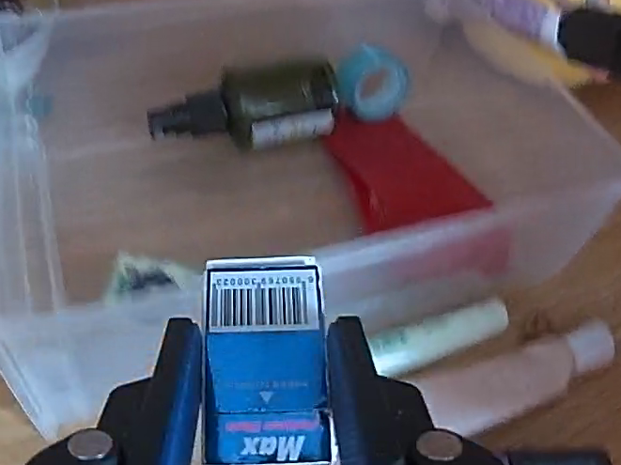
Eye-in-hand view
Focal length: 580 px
To make the dark green bottle at (x=264, y=107) bump the blue tape roll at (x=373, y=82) by a sideways shove, should the shove go leftward or rightward, as the camera sees it?
=> rightward
With the photo rotated by two full turns, is the dark green bottle at (x=264, y=107) to the left or right of the blue tape roll?
=> left
